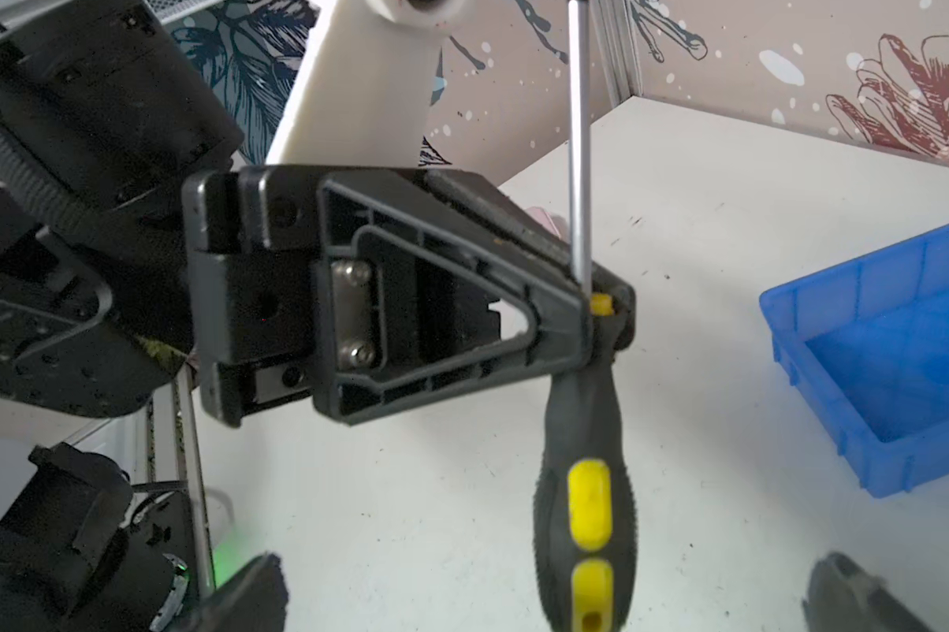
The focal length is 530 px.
Depth-wise, along the approach, the screwdriver lies in front of the fingers by 23 millimeters.
